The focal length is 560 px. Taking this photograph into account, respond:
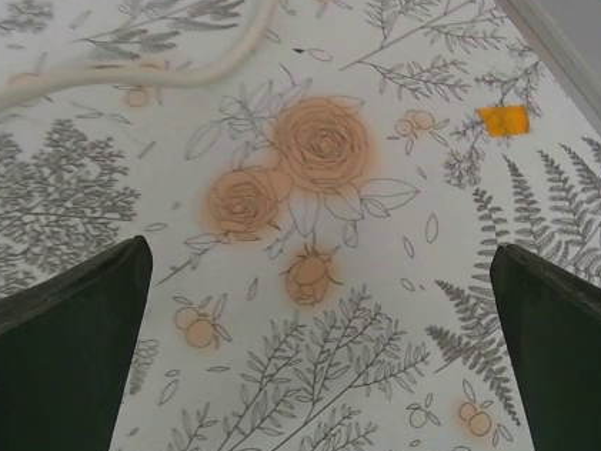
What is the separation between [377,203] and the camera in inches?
9.11

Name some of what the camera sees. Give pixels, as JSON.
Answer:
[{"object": "white cable", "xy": [82, 82]}]

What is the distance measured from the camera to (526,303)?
0.124 metres

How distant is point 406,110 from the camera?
0.245 metres

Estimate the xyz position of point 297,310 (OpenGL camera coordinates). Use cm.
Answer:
(-0.1, -3.2, -21.5)

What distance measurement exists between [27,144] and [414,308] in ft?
0.533

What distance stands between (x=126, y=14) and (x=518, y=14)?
0.193 m

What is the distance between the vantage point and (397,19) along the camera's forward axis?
0.848 feet

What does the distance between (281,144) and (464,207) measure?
3.23 inches

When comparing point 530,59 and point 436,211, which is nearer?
point 436,211

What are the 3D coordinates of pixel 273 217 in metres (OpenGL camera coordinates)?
(-0.011, 0.003, -0.224)

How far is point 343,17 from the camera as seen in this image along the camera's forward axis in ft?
0.834

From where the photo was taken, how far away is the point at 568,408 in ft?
0.338

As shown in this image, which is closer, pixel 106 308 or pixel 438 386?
pixel 106 308

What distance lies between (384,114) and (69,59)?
13.4 cm

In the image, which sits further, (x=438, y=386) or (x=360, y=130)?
(x=360, y=130)

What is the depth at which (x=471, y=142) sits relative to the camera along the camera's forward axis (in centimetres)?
24.6

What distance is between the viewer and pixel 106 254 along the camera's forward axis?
0.443 ft
